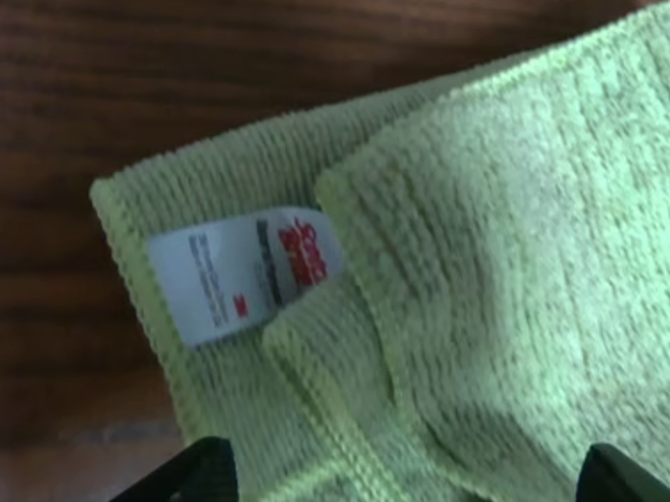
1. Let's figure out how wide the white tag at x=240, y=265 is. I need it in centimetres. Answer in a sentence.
A gripper closing on the white tag at x=240, y=265 needs an opening of about 1.9 cm.
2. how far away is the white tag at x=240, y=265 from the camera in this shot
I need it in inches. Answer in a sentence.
From where the picture was taken, the white tag at x=240, y=265 is about 4.1 in away.
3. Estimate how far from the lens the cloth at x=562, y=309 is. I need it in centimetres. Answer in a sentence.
From the viewpoint of this photo, the cloth at x=562, y=309 is 12.9 cm away.
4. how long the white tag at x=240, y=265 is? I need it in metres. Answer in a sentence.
End to end, the white tag at x=240, y=265 spans about 0.032 m.
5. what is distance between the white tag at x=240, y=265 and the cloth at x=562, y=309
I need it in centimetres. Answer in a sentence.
The vector from the white tag at x=240, y=265 to the cloth at x=562, y=309 has a length of 7.0 cm.
